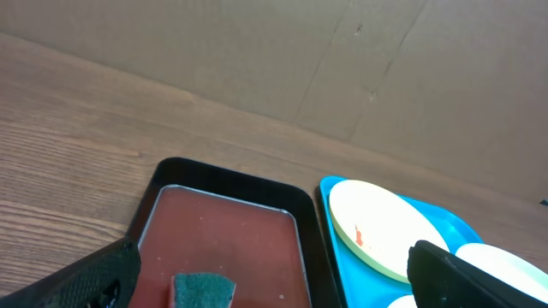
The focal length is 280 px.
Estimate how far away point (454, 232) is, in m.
0.486
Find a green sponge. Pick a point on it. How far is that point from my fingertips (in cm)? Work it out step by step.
Where the fingertips would meet: pixel (272, 252), depth ≈ 9.5 cm
Green sponge: pixel (203, 288), depth ≈ 21.0 cm
Forward = object depth - fingertip depth = 21.0 - 9.5 = 11.5 cm
Right of the fingertips ≈ -5.3 cm
Down from the fingertips ≈ 6.8 cm
Total distance = √(forward² + right² + down²) = √(11.5² + (-5.3)² + 6.8²) = 14.4 cm
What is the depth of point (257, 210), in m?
0.349
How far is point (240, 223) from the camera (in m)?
0.321
